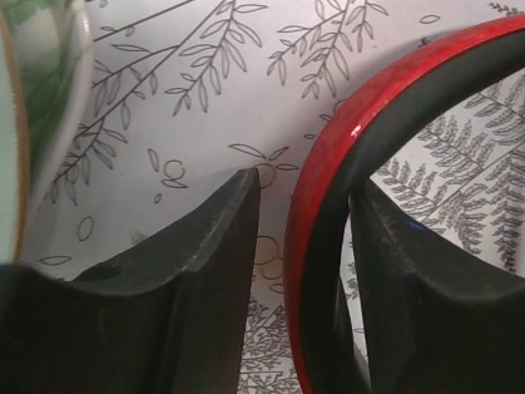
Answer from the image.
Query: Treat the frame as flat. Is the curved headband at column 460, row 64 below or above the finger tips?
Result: Above
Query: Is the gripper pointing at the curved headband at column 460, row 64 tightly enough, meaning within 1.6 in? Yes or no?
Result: No
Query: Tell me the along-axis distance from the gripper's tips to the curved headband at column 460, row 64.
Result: About 0.7 cm
